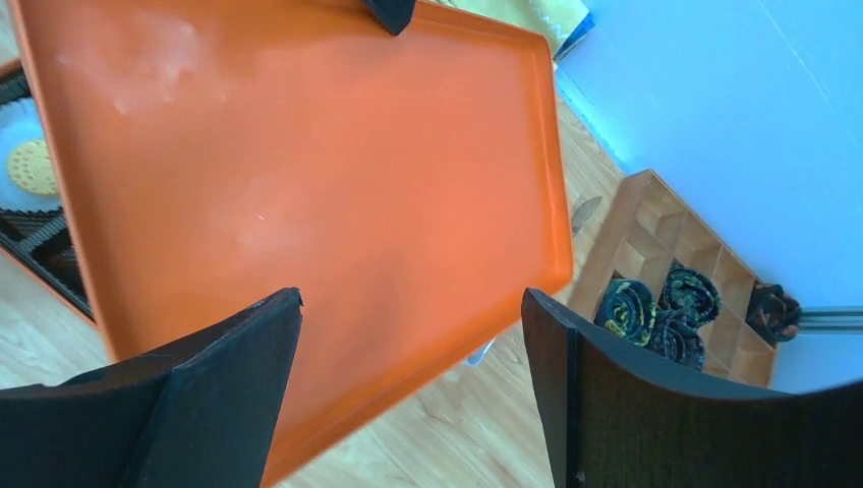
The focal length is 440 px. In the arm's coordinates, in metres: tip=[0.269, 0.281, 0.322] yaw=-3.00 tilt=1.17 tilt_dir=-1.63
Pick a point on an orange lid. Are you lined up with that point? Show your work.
Orange lid: pixel (292, 149)
Spot straight below the gripper: (346, 317)
Error right in the picture ≈ -0.036 m
Error up in the picture ≈ 0.074 m
Picture right, in the arm's axes = (cos(yaw), sin(yaw)) = (cos(-3.00), sin(-3.00)) = (-0.990, -0.141)
Picture up, in the arm's axes = (-sin(yaw), cos(yaw)) = (0.141, -0.990)
Move = error right × picture right + error up × picture up = -0.036 × (-0.990, -0.141) + 0.074 × (0.141, -0.990) = (0.046, -0.068) m
Target = tip + move = (0.269, 0.281) + (0.046, -0.068) = (0.315, 0.213) m
Distance to move = √(0.046² + (-0.068)²) = 0.082 m
Lined up (within 0.02 m)? 0.082 ≥ 0.02, so no
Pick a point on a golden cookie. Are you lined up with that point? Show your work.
Golden cookie: pixel (27, 168)
Spot straight below the gripper: (346, 317)
Error right in the picture ≈ -0.208 m
Error up in the picture ≈ 0.123 m
Picture right, in the arm's axes = (cos(yaw), sin(yaw)) = (cos(-3.00), sin(-3.00)) = (-0.990, -0.141)
Picture up, in the arm's axes = (-sin(yaw), cos(yaw)) = (0.141, -0.990)
Move = error right × picture right + error up × picture up = -0.208 × (-0.990, -0.141) + 0.123 × (0.141, -0.990) = (0.223, -0.092) m
Target = tip + move = (0.269, 0.281) + (0.223, -0.092) = (0.492, 0.189) m
Distance to move = √(0.223² + (-0.092)²) = 0.241 m
Lined up (within 0.02 m)? 0.241 ≥ 0.02, so no
